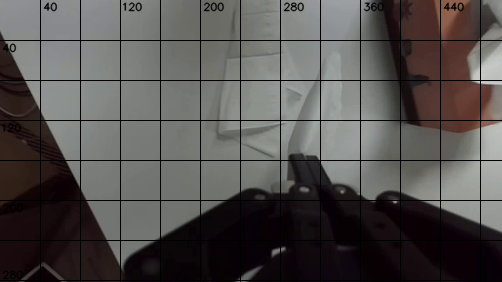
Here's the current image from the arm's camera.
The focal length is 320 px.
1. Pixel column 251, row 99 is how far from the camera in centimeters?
48.8
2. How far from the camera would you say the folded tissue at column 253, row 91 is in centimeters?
48.7
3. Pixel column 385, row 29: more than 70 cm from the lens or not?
Nope.
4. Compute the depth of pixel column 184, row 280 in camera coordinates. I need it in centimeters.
8.7
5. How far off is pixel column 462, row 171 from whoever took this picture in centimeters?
52.0
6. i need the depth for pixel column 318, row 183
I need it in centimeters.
13.7
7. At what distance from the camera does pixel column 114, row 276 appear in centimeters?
7.9
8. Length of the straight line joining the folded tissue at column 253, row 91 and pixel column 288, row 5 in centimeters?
13.7
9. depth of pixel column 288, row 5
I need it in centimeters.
47.7
